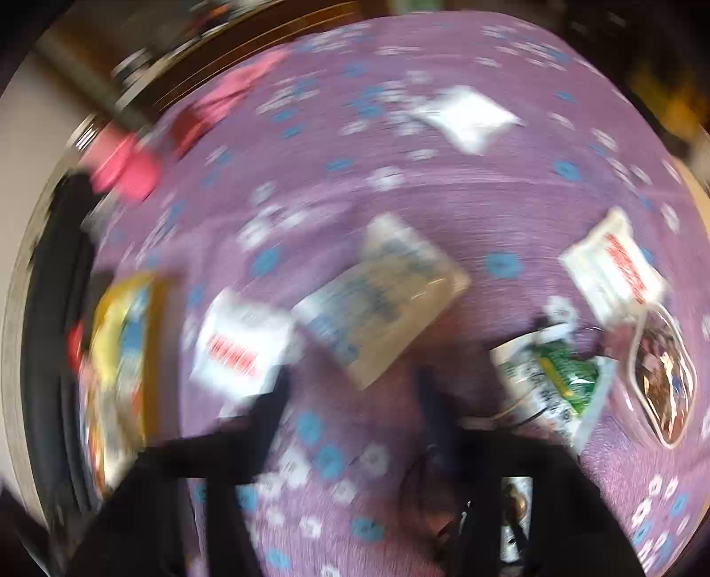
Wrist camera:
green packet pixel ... x=555, y=377
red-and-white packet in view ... Yes
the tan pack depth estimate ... 18 centimetres
